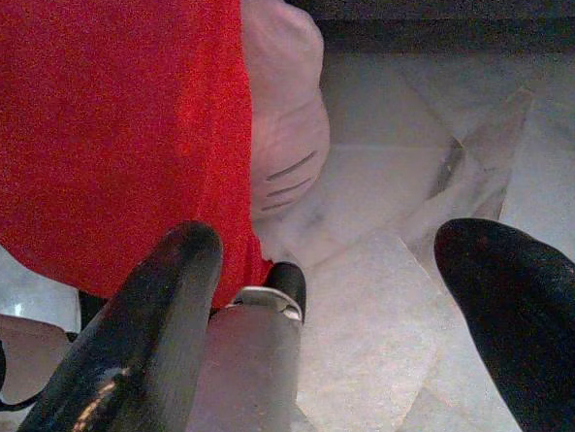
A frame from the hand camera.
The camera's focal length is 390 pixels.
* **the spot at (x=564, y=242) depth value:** 59.0 centimetres
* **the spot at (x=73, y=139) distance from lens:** 25.3 centimetres
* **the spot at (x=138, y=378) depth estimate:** 5.5 centimetres
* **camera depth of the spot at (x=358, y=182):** 61.3 centimetres
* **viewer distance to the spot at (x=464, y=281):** 9.0 centimetres
